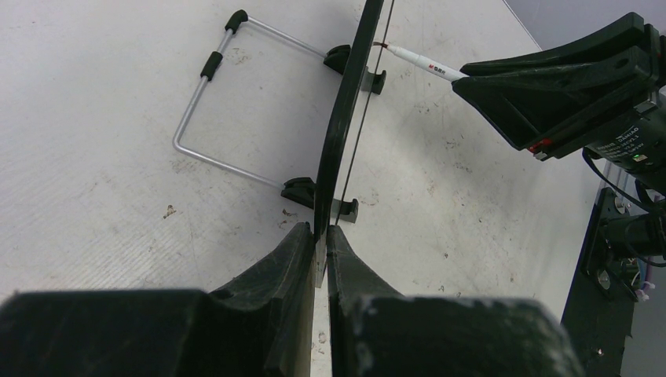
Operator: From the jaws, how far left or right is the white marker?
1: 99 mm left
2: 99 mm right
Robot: 2: 99 mm right
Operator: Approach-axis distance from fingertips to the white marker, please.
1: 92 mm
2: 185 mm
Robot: 2: 185 mm
